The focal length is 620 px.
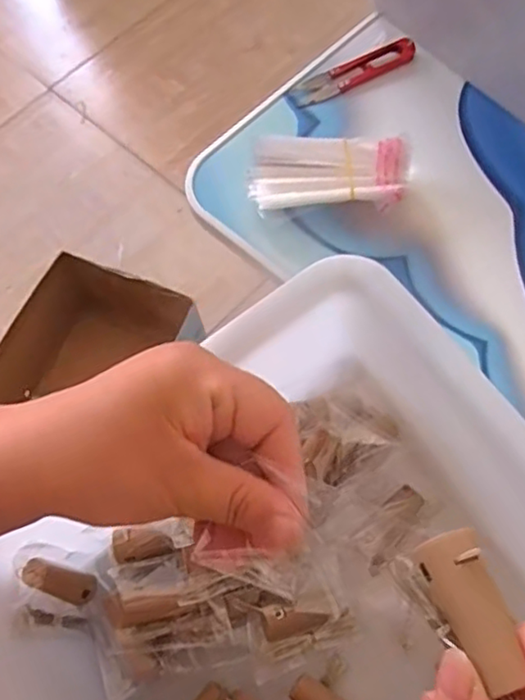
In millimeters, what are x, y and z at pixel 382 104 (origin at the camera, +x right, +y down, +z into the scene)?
(90, -184, 485)

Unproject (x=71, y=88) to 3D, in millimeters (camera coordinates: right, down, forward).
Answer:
(-373, -509, 1267)

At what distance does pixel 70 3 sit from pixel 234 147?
116.6 cm

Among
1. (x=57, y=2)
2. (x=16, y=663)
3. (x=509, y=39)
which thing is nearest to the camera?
(x=16, y=663)

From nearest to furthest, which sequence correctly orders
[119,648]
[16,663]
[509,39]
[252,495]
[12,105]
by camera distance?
[252,495]
[16,663]
[119,648]
[509,39]
[12,105]

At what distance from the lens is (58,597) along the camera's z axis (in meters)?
0.36

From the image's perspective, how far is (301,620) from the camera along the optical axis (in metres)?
0.35

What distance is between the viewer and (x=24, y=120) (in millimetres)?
1230

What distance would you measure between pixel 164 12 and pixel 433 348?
1.29m

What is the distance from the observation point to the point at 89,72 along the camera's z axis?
4.262 feet

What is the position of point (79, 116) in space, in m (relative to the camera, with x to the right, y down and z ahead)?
(-0.347, -0.438, 1.222)

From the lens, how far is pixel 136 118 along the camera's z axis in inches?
48.37

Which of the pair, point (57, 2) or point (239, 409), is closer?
point (239, 409)

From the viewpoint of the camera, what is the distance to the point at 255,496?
0.23 metres

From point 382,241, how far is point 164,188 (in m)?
0.82

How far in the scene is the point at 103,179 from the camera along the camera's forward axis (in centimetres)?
118.8

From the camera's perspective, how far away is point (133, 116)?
1.23m

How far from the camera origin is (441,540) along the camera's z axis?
20.1 cm

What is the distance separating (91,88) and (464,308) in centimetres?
108.7

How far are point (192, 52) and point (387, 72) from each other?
0.90 m

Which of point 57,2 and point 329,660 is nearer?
point 329,660

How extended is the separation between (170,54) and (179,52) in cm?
1.9

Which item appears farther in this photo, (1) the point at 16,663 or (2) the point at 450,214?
(2) the point at 450,214
